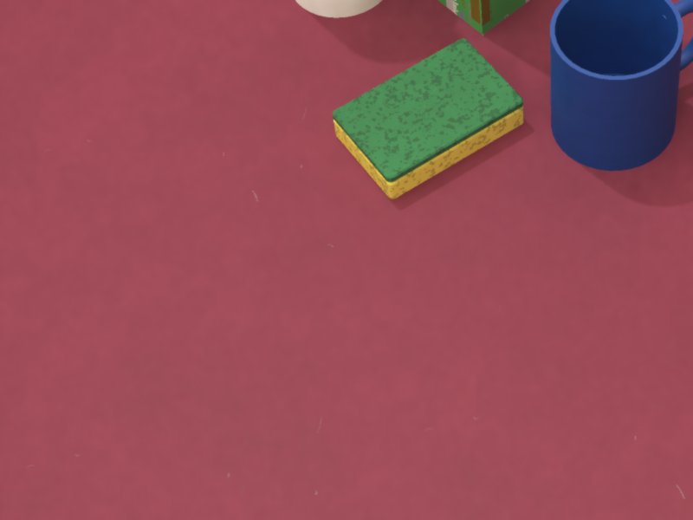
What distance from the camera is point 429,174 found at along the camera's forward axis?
1187 mm

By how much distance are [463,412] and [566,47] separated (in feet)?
0.84

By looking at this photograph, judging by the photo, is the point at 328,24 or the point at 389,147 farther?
the point at 328,24

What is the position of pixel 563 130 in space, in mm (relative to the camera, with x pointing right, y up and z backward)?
(141, 84, -1175)

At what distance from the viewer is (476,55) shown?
121.5cm

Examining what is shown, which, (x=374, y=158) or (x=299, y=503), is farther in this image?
(x=374, y=158)

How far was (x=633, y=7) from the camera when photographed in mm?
1163

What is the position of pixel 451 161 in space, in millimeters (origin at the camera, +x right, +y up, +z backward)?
(69, 65, -1191)

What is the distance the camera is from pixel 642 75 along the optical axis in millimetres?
1105

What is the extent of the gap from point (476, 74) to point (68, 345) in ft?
1.06

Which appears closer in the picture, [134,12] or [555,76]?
[555,76]

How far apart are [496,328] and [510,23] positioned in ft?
0.82

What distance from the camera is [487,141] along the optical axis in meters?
1.20

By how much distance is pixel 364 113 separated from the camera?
3.925 feet

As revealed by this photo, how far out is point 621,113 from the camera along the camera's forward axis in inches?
44.56

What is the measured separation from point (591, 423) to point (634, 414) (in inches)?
1.04

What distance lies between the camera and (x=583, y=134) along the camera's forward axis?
116.0 cm
